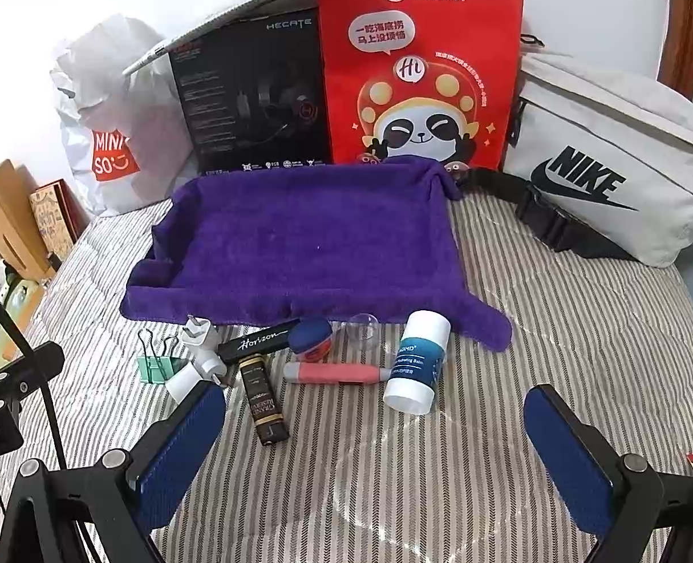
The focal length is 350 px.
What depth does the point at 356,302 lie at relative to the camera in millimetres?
287

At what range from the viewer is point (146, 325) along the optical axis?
331mm

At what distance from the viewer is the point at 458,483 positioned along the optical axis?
206mm

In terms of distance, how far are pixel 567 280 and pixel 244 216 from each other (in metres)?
0.38

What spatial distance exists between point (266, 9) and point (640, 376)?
1.861 feet

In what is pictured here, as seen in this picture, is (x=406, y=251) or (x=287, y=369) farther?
(x=406, y=251)

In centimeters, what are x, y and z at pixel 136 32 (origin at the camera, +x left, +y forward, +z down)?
(35.0, 38.0, -39.7)

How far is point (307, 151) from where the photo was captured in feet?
1.50

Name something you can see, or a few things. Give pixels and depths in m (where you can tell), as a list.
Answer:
- blue-capped jar (310,337): 0.265 m
- purple towel (306,244): 0.379 m
- black Horizon tube (255,341): 0.294 m
- clear dome (361,329)
- pink tube (336,372): 0.269 m

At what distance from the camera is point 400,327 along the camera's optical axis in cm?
30.0

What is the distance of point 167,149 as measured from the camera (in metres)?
0.44

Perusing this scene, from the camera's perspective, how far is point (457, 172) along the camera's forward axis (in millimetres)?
431

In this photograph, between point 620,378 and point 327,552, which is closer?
point 327,552

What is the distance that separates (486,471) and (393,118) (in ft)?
1.25

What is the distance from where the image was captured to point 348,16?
304 mm

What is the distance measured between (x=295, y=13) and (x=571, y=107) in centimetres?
33.6

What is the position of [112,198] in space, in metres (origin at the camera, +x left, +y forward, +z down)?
(0.371, 0.450, -0.129)

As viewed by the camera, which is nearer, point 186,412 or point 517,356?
point 186,412
